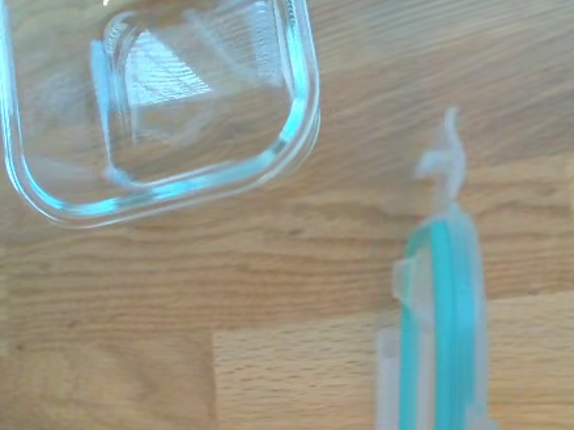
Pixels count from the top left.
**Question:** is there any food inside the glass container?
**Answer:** no, the glass container looks empty.

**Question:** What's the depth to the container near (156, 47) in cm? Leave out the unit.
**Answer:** 35.7

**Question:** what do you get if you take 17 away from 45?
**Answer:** taking 17 away from 45 leaves 28.

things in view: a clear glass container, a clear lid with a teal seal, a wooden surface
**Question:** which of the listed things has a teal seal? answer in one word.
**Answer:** lid

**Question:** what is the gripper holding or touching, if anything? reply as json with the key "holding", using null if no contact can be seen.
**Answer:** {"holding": null}

